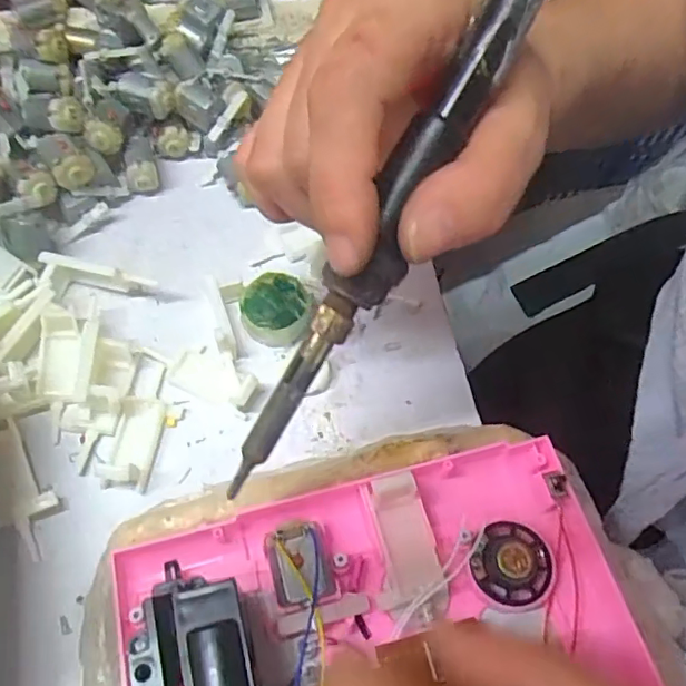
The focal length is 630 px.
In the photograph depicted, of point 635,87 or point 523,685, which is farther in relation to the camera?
point 635,87

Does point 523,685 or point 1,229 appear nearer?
point 523,685

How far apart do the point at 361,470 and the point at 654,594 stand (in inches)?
4.58

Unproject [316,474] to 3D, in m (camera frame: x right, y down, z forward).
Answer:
(-0.010, 0.049, 0.231)

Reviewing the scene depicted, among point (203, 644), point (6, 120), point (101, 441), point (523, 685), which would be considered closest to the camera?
point (523, 685)

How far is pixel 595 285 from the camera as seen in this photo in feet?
1.371

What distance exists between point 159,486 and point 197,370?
5.5 cm

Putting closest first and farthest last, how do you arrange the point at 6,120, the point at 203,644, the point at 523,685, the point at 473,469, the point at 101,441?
the point at 523,685, the point at 203,644, the point at 473,469, the point at 101,441, the point at 6,120

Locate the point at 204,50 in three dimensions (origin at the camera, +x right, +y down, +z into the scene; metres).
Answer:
(-0.081, -0.171, 0.370)

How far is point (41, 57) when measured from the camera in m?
0.332

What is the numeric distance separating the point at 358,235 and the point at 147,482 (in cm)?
16.2

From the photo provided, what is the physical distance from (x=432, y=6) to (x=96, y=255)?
0.221 m

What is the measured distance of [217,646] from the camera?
6.90 inches

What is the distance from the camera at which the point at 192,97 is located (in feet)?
1.106

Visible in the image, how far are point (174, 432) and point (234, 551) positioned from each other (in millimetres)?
74

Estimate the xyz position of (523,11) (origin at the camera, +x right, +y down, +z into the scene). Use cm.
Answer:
(4.8, -8.8, 17.0)

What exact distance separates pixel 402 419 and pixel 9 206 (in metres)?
0.208

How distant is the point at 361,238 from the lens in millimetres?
158

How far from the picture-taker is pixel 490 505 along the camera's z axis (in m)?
0.236

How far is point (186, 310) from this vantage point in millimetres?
310

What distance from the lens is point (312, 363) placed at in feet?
0.582

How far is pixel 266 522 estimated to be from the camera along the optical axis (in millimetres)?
227
